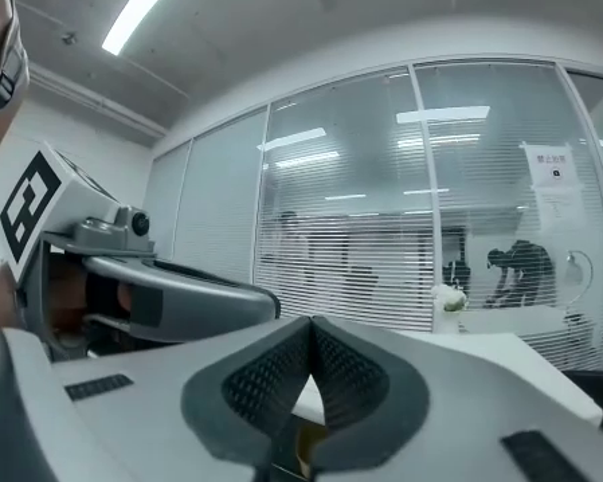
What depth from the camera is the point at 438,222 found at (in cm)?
83.2

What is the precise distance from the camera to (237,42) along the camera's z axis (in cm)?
164.9

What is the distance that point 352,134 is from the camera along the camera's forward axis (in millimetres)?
1082

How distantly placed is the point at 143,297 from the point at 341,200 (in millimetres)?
1078

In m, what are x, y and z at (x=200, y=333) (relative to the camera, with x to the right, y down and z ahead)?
(-0.050, 0.047, 0.093)

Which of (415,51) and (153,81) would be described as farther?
(153,81)

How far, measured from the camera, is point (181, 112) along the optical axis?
224.9cm

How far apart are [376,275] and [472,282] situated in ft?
1.498

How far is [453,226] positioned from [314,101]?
1196mm

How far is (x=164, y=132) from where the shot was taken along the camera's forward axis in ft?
7.801

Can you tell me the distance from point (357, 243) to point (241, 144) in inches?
49.00

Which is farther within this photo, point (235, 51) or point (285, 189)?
point (235, 51)

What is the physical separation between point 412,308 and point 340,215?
603 mm

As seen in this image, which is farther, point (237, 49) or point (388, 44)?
point (237, 49)

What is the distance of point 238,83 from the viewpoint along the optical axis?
1.696m

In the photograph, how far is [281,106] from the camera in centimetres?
137.3

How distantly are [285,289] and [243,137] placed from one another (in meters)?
1.250

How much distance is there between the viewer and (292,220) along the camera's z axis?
1230mm

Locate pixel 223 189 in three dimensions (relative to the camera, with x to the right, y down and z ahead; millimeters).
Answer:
(-636, -405, 1559)

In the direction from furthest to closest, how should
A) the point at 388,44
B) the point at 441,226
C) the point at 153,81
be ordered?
1. the point at 153,81
2. the point at 388,44
3. the point at 441,226

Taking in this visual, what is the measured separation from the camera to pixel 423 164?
0.881 m

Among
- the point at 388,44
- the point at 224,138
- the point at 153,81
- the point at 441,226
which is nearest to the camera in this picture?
the point at 441,226

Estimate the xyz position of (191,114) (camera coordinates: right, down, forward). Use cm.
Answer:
(-140.2, -153.8, 208.4)
